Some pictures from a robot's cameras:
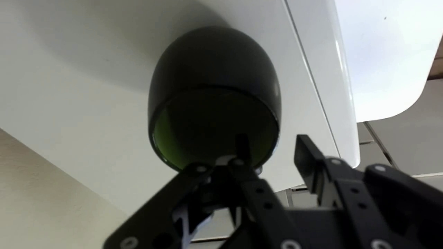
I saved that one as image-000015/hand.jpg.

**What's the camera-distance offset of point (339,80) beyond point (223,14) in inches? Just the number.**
1.9

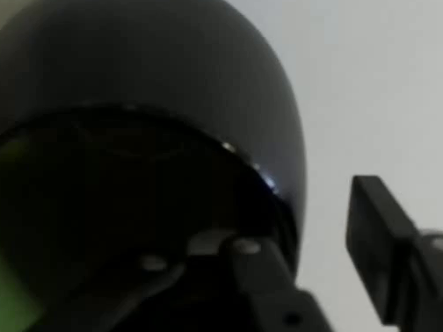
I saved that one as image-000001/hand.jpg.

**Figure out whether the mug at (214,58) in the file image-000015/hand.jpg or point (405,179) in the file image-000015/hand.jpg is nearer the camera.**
point (405,179) in the file image-000015/hand.jpg

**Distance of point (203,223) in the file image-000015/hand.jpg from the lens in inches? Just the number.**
4.7

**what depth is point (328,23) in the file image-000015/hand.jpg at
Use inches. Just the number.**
9.2

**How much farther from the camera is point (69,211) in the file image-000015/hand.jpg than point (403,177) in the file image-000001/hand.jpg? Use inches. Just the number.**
9.6

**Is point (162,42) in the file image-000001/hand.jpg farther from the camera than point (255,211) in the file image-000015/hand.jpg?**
Yes

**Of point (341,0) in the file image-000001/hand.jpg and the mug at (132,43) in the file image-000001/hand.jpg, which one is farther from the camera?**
point (341,0) in the file image-000001/hand.jpg

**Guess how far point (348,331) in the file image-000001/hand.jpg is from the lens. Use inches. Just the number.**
11.8

